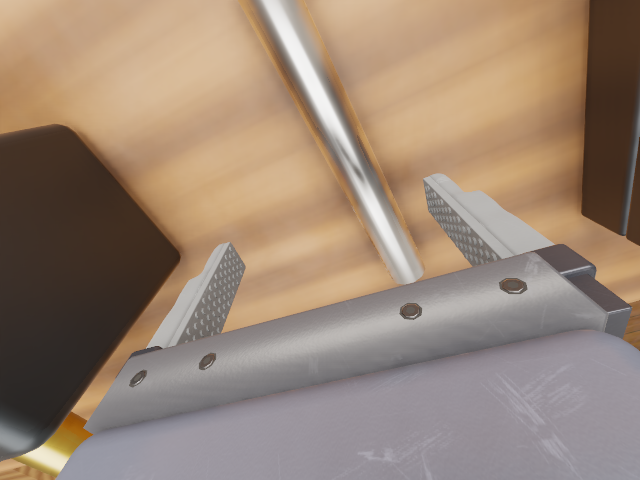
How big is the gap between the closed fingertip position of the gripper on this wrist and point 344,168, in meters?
0.034

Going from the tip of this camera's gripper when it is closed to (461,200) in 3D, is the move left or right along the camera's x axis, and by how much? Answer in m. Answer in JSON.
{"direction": "right", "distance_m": 0.053}

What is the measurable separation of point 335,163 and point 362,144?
0.053 ft

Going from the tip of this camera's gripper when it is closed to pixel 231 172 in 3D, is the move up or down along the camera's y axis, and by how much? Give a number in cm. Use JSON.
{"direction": "up", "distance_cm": 3.2}

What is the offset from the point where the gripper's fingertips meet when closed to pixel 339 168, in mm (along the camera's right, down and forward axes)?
(6, -29, -15)

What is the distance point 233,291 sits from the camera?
0.146 m

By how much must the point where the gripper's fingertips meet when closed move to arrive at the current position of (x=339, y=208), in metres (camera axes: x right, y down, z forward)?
(0.009, -0.012, 0.020)

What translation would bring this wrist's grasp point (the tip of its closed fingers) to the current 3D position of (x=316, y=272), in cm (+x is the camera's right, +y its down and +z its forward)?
(-0.6, 3.2, 4.7)

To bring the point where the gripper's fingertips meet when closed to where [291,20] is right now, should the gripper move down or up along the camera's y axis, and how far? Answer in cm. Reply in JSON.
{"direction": "up", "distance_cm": 7.9}

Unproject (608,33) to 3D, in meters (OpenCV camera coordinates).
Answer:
(0.126, -0.090, 0.120)

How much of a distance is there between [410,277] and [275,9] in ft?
0.498

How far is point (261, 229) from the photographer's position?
184 millimetres

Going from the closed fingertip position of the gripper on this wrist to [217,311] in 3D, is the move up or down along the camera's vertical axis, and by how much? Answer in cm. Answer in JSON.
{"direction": "down", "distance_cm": 4.1}

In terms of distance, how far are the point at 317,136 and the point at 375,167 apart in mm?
34

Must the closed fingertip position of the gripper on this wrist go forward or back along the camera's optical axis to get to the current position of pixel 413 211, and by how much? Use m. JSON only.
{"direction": "forward", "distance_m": 0.022}

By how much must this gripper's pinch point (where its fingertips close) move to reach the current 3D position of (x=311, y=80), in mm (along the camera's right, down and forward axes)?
(-7, -61, -37)

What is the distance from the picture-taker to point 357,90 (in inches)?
5.58

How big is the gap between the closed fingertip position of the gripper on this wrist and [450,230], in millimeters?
64

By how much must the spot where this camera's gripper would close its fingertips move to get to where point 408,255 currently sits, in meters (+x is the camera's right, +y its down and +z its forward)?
(0.050, 0.017, 0.012)

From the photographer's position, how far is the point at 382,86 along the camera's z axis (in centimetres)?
14.1
